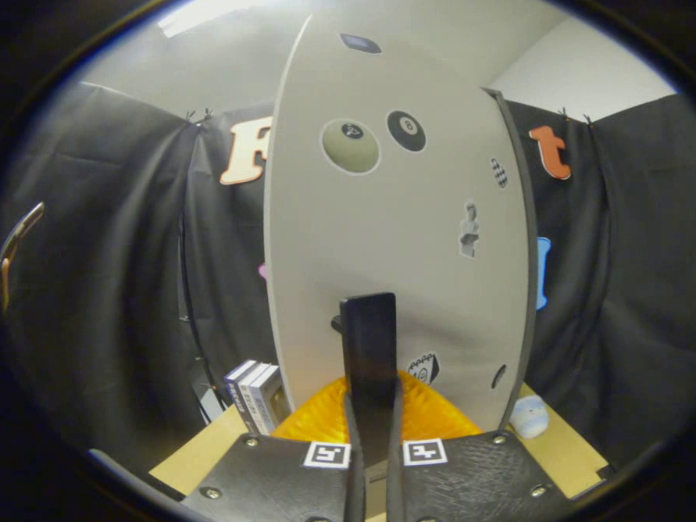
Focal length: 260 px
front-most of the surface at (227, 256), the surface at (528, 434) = The surface at (528, 434).
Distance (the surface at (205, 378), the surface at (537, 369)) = 60.3 inches.
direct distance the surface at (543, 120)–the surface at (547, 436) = 58.9 inches.
